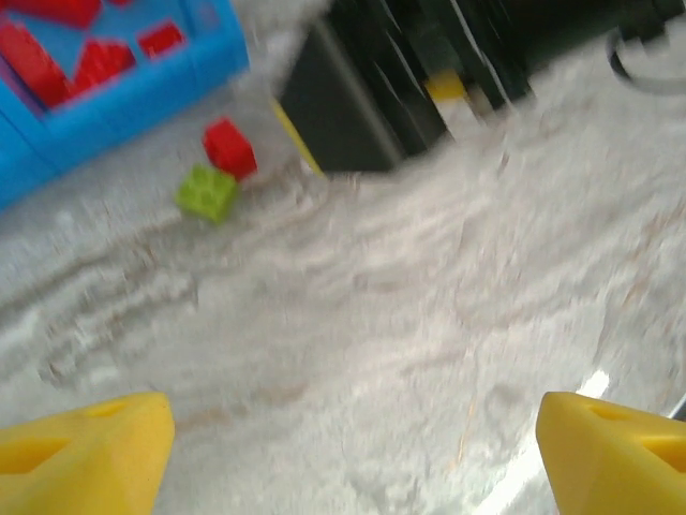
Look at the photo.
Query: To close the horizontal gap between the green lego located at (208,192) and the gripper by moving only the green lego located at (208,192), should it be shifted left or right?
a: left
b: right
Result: b
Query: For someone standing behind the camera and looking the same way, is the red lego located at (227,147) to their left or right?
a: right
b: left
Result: b
